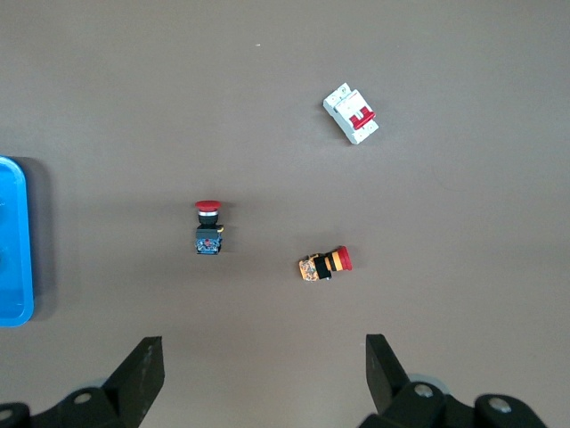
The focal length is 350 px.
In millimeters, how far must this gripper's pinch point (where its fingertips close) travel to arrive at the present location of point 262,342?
432

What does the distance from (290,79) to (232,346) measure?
1.413 feet

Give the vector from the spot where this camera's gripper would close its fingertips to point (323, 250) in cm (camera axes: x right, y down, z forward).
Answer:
(6.8, -0.5, 38.0)

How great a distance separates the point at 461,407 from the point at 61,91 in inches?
23.99

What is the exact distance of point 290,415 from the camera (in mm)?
589

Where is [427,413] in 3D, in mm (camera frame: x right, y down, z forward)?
(39, 54, 94)

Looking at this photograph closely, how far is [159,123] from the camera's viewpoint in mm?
513

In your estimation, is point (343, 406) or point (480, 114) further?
point (343, 406)

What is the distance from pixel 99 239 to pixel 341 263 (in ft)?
1.247

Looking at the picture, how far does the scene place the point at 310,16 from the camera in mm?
491

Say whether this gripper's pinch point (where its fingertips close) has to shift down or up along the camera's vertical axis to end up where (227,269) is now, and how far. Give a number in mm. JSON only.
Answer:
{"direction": "down", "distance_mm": 27}

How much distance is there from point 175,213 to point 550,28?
61.4 centimetres

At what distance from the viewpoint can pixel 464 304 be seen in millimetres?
557

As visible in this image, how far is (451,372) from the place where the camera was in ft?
1.890

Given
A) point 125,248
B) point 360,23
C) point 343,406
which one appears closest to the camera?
point 360,23

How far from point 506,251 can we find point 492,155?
15.4cm

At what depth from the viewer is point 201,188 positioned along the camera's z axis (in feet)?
1.734

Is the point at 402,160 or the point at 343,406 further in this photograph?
the point at 343,406

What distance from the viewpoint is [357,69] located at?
0.502 m

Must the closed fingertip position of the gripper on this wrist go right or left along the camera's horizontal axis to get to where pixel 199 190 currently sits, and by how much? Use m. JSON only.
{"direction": "left", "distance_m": 0.124}

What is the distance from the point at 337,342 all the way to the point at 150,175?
40.1cm

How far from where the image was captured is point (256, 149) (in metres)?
0.520

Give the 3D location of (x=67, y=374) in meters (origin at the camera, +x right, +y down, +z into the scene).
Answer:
(-0.372, 0.268, 0.577)

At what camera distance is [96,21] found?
49.2cm

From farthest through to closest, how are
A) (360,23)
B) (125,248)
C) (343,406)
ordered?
(343,406), (125,248), (360,23)

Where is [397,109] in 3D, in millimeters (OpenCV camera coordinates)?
(164, -158, 510)

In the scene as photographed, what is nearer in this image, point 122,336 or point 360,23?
point 360,23
